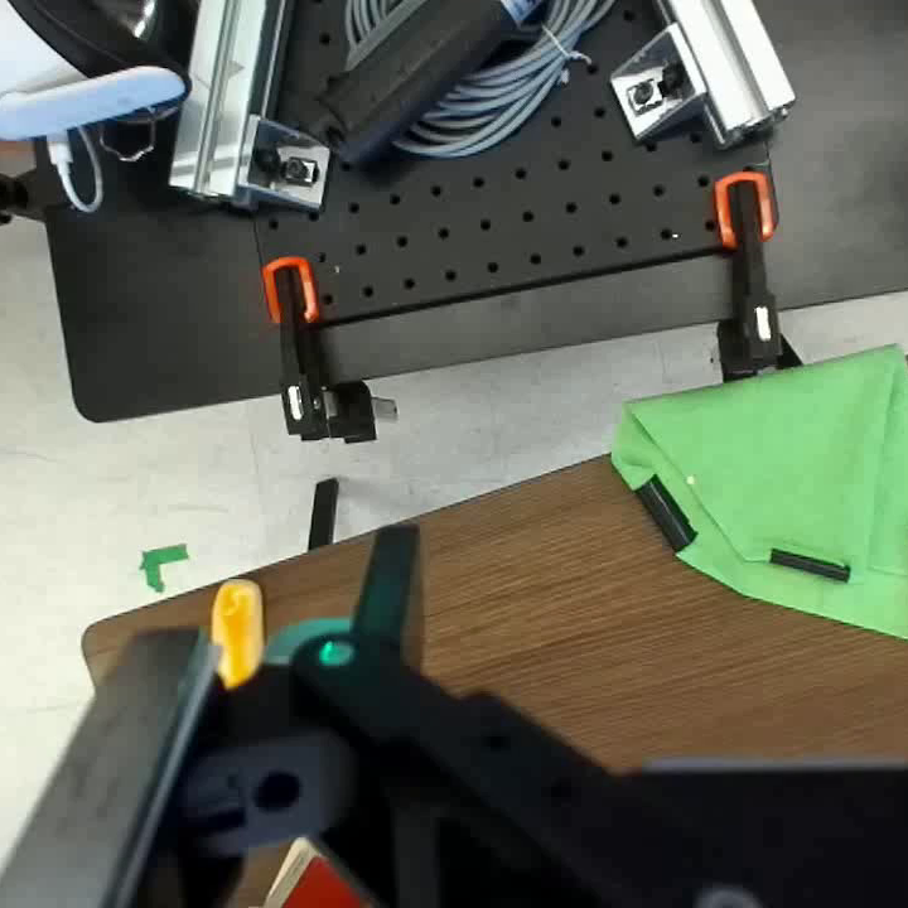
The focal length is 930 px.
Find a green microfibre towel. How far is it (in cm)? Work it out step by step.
Position in the image: (809, 462)
Edges: (740, 382), (907, 639)
Size in pixels = √((907 - 740)² + (639 - 382)²) = 306 px
Actual size ≈ 19.4 cm
Distance from the camera = focal length × actual size / size in pixels = 930 × 19.4 / 306 = 59.0 cm
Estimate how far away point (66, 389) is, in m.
1.44
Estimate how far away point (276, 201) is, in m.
0.56
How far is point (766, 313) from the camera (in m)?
0.53
